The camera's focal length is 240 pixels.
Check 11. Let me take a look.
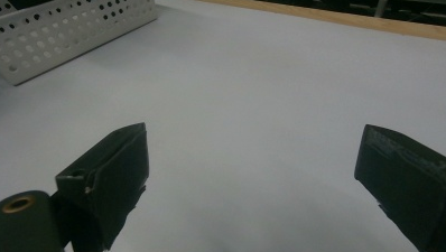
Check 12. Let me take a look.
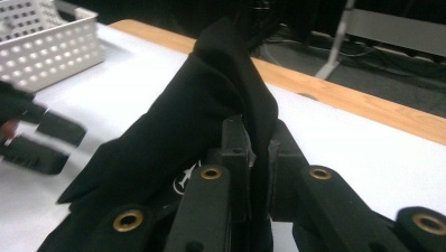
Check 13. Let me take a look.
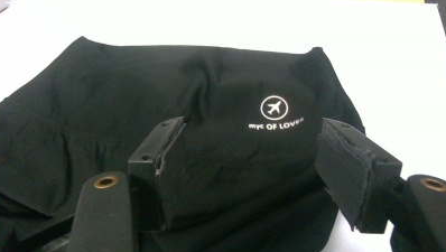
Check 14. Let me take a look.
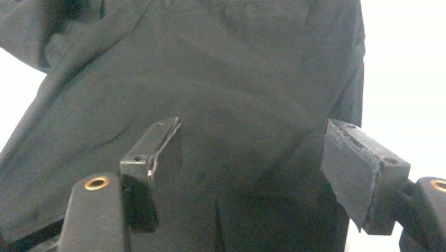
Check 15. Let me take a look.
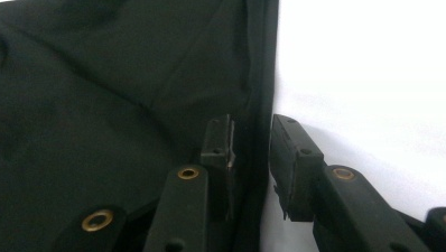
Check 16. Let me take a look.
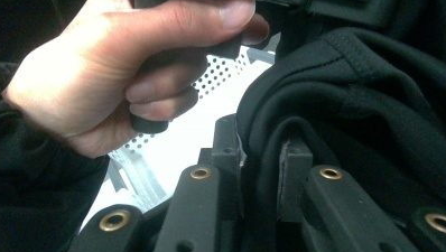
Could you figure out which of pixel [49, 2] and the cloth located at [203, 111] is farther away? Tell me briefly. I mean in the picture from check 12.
Pixel [49, 2] is farther.
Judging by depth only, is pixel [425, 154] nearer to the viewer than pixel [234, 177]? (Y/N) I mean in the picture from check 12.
N
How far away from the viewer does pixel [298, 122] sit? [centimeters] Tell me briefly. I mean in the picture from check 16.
It's 8.7 cm away.
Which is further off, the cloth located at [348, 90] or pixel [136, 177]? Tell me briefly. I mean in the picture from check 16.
Pixel [136, 177] is more distant.
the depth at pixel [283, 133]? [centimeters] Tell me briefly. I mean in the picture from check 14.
The depth is 16.0 cm.
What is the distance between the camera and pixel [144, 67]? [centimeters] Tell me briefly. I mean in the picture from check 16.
I'd say 12.3 cm.
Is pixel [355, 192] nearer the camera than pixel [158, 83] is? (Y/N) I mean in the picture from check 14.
Y
